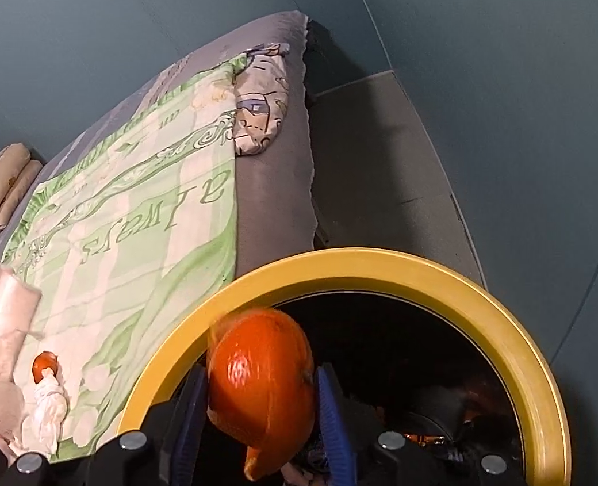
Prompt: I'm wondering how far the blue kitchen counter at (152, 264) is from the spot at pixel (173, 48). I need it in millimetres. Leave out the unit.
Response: not found

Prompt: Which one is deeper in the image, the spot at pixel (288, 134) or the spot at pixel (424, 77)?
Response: spot at pixel (424, 77)

